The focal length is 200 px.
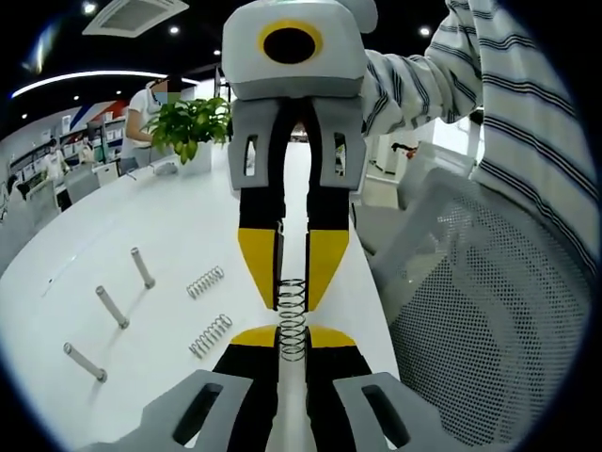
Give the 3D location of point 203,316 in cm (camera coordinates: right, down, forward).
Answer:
(-10.0, 8.9, 18.7)

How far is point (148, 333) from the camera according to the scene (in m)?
0.151

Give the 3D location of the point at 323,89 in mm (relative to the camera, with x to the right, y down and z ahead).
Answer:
(16, -84, 92)

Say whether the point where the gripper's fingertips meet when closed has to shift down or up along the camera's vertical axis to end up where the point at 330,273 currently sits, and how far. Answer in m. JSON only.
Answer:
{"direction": "up", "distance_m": 0.038}

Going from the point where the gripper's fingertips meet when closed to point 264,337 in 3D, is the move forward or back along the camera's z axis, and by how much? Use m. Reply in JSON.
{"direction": "back", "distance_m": 0.028}

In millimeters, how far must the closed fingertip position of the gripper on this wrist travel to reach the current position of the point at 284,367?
68

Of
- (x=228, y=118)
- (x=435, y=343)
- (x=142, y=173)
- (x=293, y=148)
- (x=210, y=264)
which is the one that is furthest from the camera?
(x=293, y=148)

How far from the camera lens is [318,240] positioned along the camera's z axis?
10.2 cm

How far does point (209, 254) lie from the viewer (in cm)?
27.9

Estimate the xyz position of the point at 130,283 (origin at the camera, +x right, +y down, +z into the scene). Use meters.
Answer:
(-0.238, 0.070, 0.205)

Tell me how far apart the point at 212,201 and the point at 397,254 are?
16.52 inches

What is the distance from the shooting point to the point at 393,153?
12.387ft

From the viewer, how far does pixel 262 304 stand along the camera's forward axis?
21.0cm

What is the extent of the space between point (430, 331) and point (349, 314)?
0.100 m

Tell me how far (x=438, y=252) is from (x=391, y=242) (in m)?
0.072

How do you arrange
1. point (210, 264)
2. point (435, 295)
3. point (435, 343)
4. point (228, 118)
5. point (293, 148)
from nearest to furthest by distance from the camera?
point (435, 343) < point (435, 295) < point (210, 264) < point (228, 118) < point (293, 148)

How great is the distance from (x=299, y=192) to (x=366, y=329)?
0.403 meters

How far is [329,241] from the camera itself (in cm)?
10.1

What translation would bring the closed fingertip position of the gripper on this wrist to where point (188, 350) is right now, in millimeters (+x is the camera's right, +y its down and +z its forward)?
(-108, 53, 33)

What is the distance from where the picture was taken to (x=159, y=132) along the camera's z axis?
1.774 ft

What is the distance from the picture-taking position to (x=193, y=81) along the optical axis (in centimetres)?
380.6

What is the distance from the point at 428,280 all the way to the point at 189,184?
69.2cm

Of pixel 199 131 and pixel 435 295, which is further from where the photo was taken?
pixel 199 131

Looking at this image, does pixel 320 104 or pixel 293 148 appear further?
pixel 293 148

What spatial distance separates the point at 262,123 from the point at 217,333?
185mm

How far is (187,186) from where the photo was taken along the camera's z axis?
56.3cm

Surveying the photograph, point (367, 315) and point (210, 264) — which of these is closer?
point (367, 315)
